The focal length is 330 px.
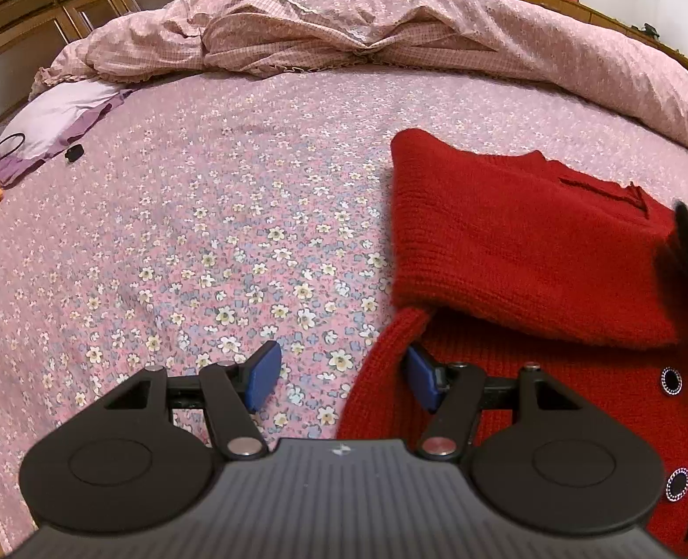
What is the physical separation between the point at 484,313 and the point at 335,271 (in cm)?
9.2

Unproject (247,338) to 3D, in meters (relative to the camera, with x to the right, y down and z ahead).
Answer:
(-0.051, 0.031, 0.168)

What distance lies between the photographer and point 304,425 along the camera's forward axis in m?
0.141

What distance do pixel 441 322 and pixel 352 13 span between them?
52.4cm

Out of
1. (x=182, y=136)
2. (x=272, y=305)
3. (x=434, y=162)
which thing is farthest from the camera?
(x=182, y=136)

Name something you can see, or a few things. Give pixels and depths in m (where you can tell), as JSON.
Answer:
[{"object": "small red knitted cardigan", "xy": [519, 241], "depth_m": 0.167}, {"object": "pink floral bedsheet", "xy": [211, 215], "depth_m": 0.232}, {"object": "purple-white cloth", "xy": [57, 113]}, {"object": "crumpled pink duvet", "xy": [343, 34], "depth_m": 0.405}]

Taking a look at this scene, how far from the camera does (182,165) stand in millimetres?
285

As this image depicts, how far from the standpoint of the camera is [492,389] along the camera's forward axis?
3.60 inches

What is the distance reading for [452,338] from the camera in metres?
0.151

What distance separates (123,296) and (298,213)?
137mm

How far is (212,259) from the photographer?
0.204 metres

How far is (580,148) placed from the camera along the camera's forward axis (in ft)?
1.033

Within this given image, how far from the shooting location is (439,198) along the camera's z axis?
0.601 feet

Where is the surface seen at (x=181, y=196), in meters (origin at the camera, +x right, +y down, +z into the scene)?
(-0.138, -0.070, 0.250)

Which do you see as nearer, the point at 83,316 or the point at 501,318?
the point at 501,318

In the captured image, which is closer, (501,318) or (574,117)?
(501,318)

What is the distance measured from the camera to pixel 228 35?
41.8 centimetres

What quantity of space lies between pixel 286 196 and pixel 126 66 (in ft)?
1.952
